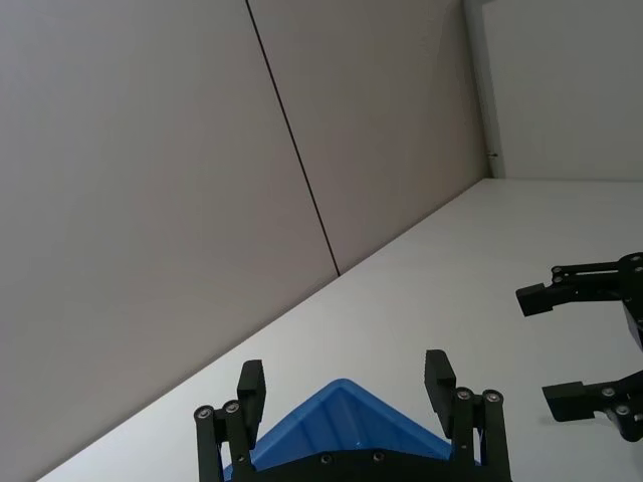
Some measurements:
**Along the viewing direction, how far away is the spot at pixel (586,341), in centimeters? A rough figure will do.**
I'd estimate 38 centimeters.

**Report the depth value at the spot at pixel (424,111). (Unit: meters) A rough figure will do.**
It's roughly 0.72 meters from the lens.

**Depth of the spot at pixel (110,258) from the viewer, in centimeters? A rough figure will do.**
Around 45 centimeters.

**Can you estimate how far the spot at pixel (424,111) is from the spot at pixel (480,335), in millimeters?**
About 446 millimeters.

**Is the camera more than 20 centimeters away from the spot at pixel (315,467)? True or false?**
False.

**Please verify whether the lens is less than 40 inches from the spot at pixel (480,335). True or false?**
True.

